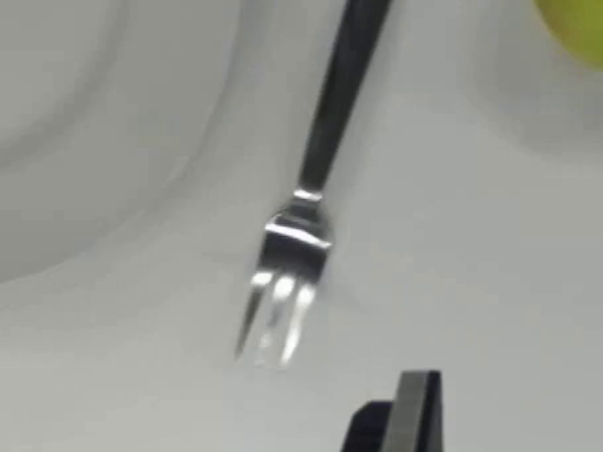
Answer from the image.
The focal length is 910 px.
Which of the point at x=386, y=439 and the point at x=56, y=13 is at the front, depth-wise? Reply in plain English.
The nearer to the camera, of the point at x=386, y=439 and the point at x=56, y=13, is the point at x=386, y=439.
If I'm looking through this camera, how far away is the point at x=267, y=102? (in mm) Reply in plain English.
Measured from the camera, the point at x=267, y=102 is 351 mm away.
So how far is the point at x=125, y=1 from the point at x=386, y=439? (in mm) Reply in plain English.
The distance separating the point at x=125, y=1 and the point at x=386, y=439 is roughly 244 mm.
